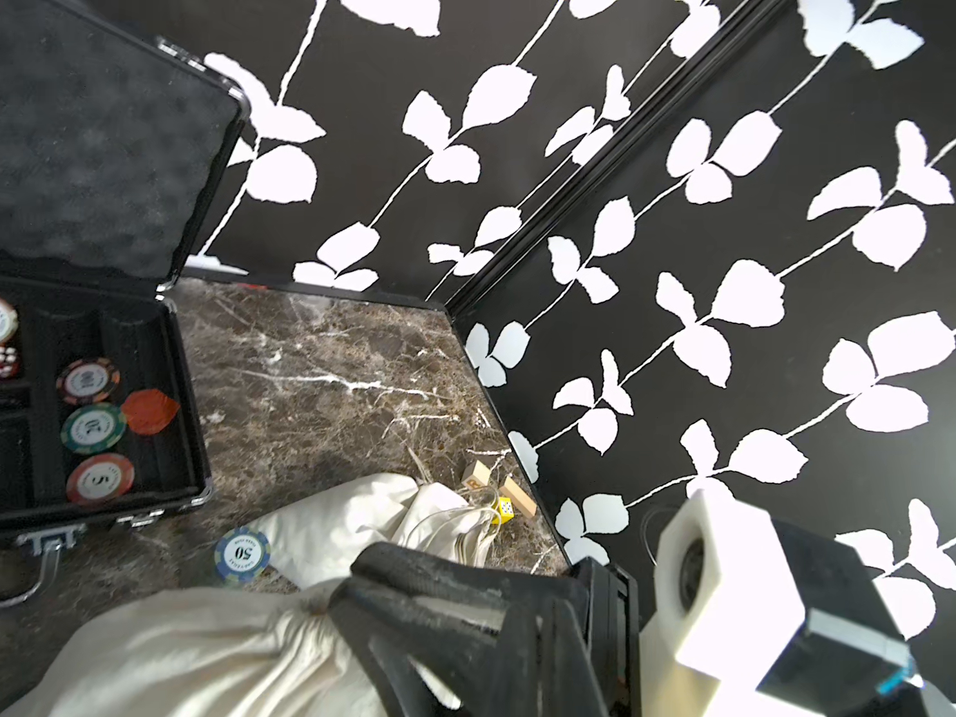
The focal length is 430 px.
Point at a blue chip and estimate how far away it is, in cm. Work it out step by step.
Location: (243, 555)
Edges: (223, 537), (259, 573)
Size in the image = √((259 - 223)² + (573 - 537)²) = 51 px
Real size ≈ 3.9 cm
Depth = focal length × real size / size in the image = 430 × 3.9 / 51 = 32.9 cm
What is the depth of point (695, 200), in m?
0.712
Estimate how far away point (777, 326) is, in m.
0.661
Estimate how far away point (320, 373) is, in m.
0.571
